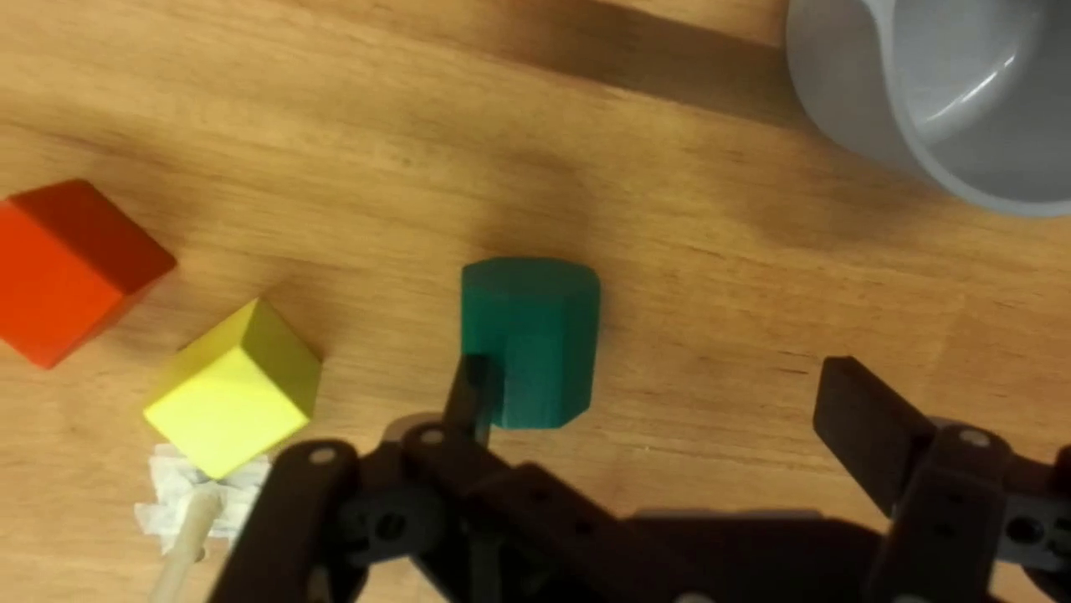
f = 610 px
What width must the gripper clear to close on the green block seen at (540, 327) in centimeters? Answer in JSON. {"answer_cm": 3.8}
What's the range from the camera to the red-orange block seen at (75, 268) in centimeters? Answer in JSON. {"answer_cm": 14.7}
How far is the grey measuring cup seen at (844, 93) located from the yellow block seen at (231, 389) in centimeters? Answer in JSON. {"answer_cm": 16.7}
